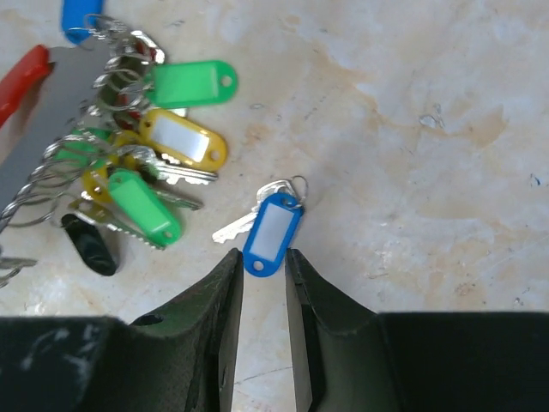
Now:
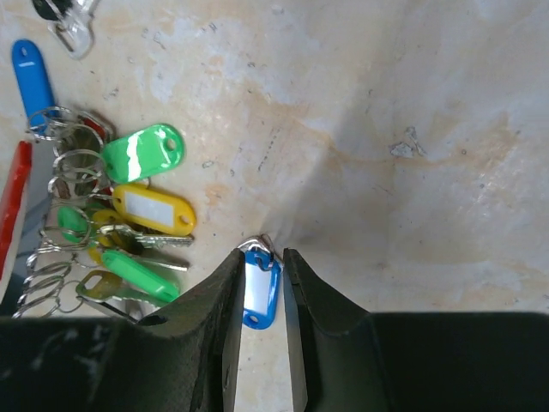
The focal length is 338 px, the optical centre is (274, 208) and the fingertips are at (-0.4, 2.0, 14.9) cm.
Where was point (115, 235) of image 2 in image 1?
[131, 159]
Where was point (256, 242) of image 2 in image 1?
[285, 184]
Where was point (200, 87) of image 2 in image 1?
[270, 37]
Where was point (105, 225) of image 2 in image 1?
[125, 145]
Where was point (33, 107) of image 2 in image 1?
[74, 14]
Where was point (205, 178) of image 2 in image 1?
[249, 119]
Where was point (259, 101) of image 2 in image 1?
[322, 61]
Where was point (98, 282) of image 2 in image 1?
[91, 208]
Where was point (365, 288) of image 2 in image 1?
[375, 237]
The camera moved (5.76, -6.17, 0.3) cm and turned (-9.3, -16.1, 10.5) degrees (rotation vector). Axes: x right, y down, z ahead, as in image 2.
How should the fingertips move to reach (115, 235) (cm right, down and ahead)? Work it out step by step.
Match in image 1: (131, 159)
Lens distortion: small
Without the rotation = (131, 159) rotated by (9.3, 16.1, -10.5) degrees = (220, 125)
Shift in y = 125 - 235 = -110 px
Pixels from centre = 125 - 208 = -83 px
Depth = (focal length × move down - pixels from centre × move ahead) / shift = (338 × (-6.17) - (-83) × 0.3) / (-110) = (-2085.46 - (-24.9)) / (-110) = -2060.56 / (-110) = 18.7 cm
Right of the camera = (x - centre x) × depth / focal length = (115 - 274) × 18.7 / 338 = -8.8 cm
Down from the camera = (y - centre y) × depth / focal length = (235 - 208) × 18.7 / 338 = 1.5 cm
From the fingertips = (right, down, depth) - fingertips = (-8.8, 1.5, 18.7) - (-0.4, 2.0, 14.9) = (-8.4, -0.5, 3.8) cm
Between the fingers? no
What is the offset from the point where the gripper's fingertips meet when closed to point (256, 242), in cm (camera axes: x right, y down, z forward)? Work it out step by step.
Match in image 1: (285, 184)
Lens distortion: small
Without the rotation = (285, 184) rotated by (9.3, 16.1, -10.5) degrees = (375, 114)
Shift in y = 114 - 242 = -128 px
Pixels from centre = 114 - 208 = -94 px
Depth = (focal length × move down - pixels from centre × move ahead) / shift = (338 × (-6.17) - (-94) × 0.3) / (-128) = (-2085.46 - (-28.2)) / (-128) = -2057.26 / (-128) = 16.1 cm
Right of the camera = (x - centre x) × depth / focal length = (256 - 274) × 16.1 / 338 = -0.9 cm
Down from the camera = (y - centre y) × depth / focal length = (242 - 208) × 16.1 / 338 = 1.6 cm
From the fingertips = (right, down, depth) - fingertips = (-0.9, 1.6, 16.1) - (-0.4, 2.0, 14.9) = (-0.5, -0.4, 1.2) cm
Between the fingers? maybe
